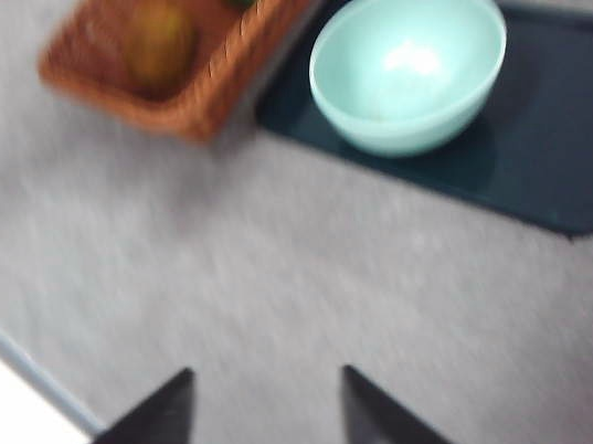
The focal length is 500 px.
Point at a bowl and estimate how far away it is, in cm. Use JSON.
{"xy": [406, 70], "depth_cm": 37.0}
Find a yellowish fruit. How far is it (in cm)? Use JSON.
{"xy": [159, 41], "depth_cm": 41.1}
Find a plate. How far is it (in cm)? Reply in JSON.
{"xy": [549, 143], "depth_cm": 32.0}
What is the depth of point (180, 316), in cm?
36.1
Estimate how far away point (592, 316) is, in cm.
27.6
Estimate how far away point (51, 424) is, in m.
0.361
